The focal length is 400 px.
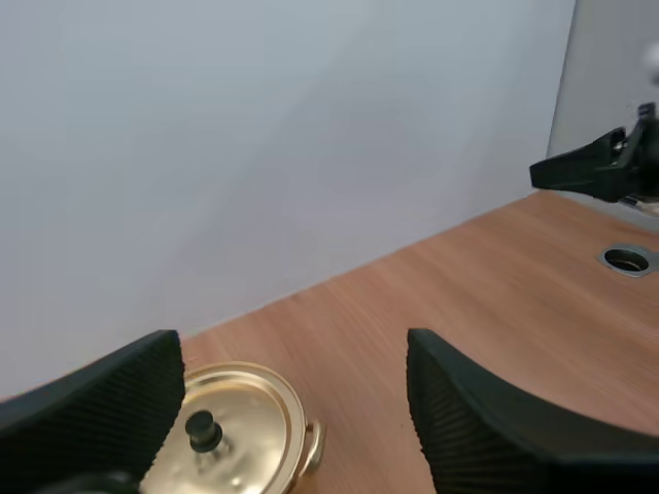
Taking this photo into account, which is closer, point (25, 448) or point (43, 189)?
point (25, 448)

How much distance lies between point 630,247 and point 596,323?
19.6cm

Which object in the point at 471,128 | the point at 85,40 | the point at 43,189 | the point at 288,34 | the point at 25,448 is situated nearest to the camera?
the point at 25,448

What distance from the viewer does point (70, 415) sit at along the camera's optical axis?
7.2cm

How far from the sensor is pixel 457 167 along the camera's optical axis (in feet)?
2.122

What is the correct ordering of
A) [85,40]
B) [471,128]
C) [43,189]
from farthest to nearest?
[471,128], [43,189], [85,40]

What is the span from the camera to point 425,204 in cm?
65.3

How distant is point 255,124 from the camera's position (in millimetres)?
459

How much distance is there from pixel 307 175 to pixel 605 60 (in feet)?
1.638

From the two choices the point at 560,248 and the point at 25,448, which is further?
the point at 560,248

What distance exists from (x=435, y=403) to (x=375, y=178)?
0.507 metres

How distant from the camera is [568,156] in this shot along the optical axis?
32.6cm

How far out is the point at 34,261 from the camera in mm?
416

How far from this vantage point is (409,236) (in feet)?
2.196

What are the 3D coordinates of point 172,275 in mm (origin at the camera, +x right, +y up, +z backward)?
(-206, -37, -500)

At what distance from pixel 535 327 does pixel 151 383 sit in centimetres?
50.8

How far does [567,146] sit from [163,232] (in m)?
0.687

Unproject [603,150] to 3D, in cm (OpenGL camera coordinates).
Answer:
(20.2, 7.2, -30.1)

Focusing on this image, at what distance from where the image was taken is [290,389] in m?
0.377

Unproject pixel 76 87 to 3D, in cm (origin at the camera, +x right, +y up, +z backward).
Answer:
(-23.8, 14.5, -36.2)

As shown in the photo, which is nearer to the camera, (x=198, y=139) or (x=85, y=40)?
(x=85, y=40)

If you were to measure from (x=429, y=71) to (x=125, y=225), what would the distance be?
42.9 centimetres

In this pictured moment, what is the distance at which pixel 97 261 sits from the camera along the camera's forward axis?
17.59 inches
